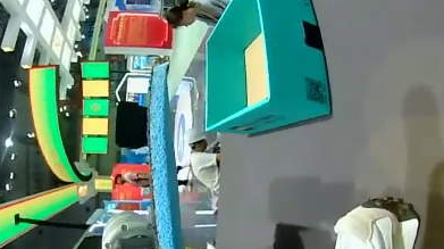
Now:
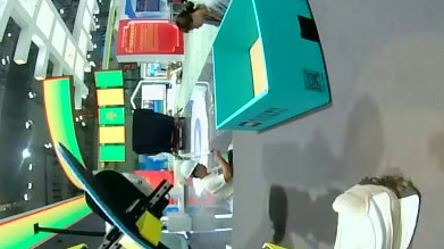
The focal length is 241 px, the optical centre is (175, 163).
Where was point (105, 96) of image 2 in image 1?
[90, 87]
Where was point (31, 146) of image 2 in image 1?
[14, 135]
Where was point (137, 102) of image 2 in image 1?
[122, 95]
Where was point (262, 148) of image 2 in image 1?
[254, 153]
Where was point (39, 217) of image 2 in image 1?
[20, 208]
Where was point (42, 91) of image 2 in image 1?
[28, 80]
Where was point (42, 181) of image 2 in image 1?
[24, 171]
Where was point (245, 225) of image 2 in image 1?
[234, 229]
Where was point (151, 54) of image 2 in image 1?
[139, 47]
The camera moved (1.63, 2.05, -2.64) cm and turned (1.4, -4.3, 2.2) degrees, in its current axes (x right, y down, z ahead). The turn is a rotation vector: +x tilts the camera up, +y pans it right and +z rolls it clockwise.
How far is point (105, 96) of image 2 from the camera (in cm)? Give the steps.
Match in image 1: (90, 87)
Lens distortion: too large to triangulate
Estimated depth ≈ 766.0 cm
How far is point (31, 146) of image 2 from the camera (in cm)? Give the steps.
Match in image 1: (14, 135)
Lens distortion: too large to triangulate
Estimated depth ≈ 669.1 cm
